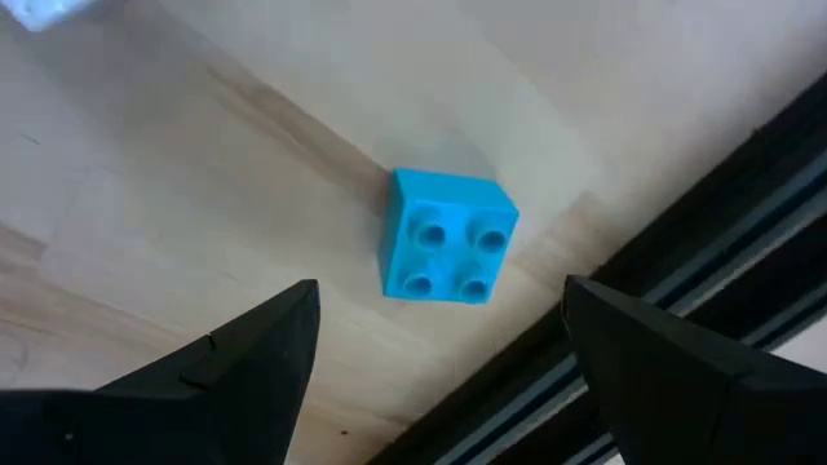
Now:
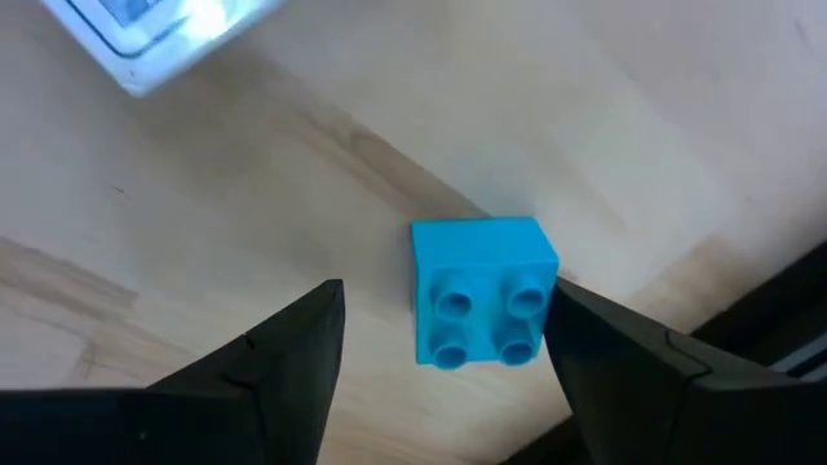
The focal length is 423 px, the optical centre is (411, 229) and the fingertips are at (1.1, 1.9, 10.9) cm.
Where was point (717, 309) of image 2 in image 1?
[597, 263]
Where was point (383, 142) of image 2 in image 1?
[287, 100]
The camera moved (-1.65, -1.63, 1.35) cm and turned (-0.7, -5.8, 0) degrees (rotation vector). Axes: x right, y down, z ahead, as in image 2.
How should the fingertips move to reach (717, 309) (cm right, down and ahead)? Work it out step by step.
In image 1: (597, 263)
Lens distortion: small
Corrected for the turn = (597, 263) rotated by (0.7, 5.8, 0) degrees = (650, 259)
Disparity in x = 650 - 717 = -67 px
Pixels from centre = 650 - 411 = 239 px
Depth = (focal length * move right - pixels from centre * move ahead) / disparity = (423 * (-1.65) - 239 * 1.35) / (-67) = (-697.95 - 322.65) / (-67) = -1020.6 / (-67) = 15.2 cm
Right of the camera ~ 11.2 cm
Down from the camera ~ 2.9 cm
Offset = (right, down, depth) - fingertips = (11.2, 2.9, 15.2) - (1.1, 1.9, 10.9) = (10.1, 1.0, 4.3) cm
Between the fingers? no
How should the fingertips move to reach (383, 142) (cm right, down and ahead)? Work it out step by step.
In image 1: (287, 100)
Lens distortion: small
Corrected for the turn = (287, 100) rotated by (0.7, 5.8, 0) degrees = (332, 97)
Disparity in x = 332 - 383 = -51 px
Pixels from centre = 332 - 411 = -79 px
Depth = (focal length * move right - pixels from centre * move ahead) / disparity = (423 * (-1.65) - (-79) * 1.35) / (-51) = (-697.95 - (-106.65)) / (-51) = -591.3 / (-51) = 11.6 cm
Right of the camera = (x - centre x) * depth / focal length = (383 - 411) * 11.6 / 423 = -0.8 cm
Down from the camera = (y - centre y) * depth / focal length = (142 - 229) * 11.6 / 423 = -2.4 cm
Offset = (right, down, depth) - fingertips = (-0.8, -2.4, 11.6) - (1.1, 1.9, 10.9) = (-1.9, -4.3, 0.7) cm
Between the fingers? no
